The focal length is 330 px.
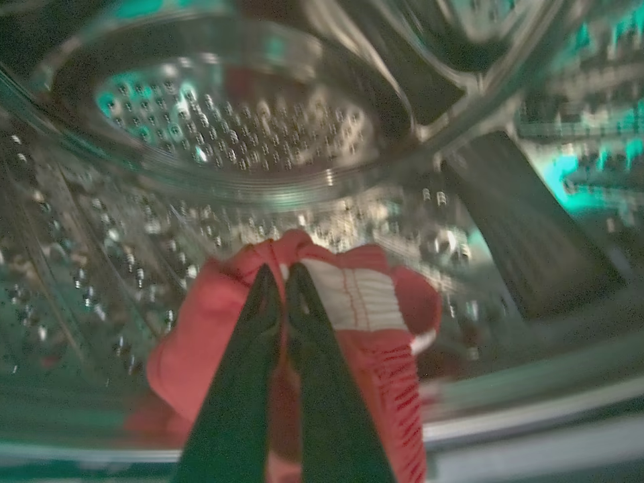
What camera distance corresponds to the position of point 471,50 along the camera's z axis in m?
0.30

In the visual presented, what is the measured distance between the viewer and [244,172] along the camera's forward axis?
364 millimetres

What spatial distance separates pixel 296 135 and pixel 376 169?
3.97 inches

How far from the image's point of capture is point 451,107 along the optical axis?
339 mm

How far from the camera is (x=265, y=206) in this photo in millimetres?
380

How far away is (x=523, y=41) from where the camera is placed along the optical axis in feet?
0.94

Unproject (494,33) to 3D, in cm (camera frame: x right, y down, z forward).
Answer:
(14.9, -18.1, 28.9)

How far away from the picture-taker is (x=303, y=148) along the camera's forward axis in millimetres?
371

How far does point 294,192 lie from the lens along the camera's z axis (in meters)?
0.39

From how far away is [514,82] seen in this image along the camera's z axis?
1.009ft

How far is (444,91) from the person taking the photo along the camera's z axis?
1.075 feet

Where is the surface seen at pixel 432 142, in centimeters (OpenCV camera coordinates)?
(11.7, -10.6, 36.4)

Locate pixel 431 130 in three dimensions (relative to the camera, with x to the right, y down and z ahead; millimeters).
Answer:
(115, -118, 358)
